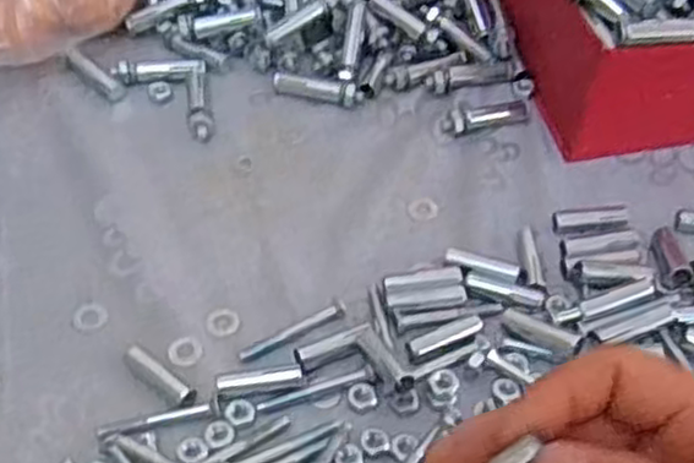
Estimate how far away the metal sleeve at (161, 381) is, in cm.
40.4
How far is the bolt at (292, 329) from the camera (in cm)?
42.4
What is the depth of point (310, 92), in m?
0.518
